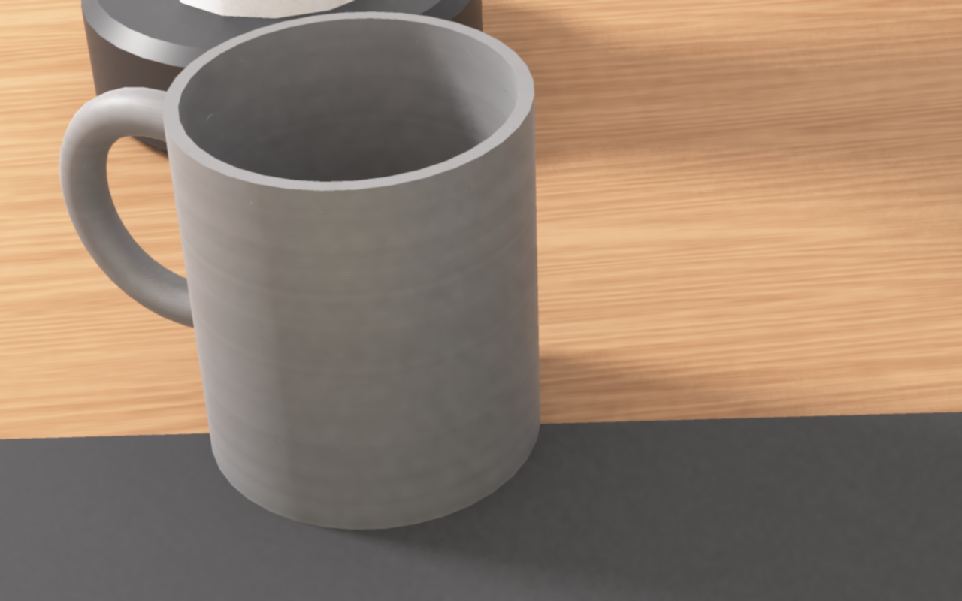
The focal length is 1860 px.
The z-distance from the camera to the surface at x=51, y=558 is 0.37 m.
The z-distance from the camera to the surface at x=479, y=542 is 0.37 m.
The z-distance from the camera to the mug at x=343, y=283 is 0.34 m.
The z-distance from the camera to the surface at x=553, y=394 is 0.41 m.
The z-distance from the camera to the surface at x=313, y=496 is 0.37 m.
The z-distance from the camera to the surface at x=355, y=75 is 0.39 m.
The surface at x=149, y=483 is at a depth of 0.39 m.
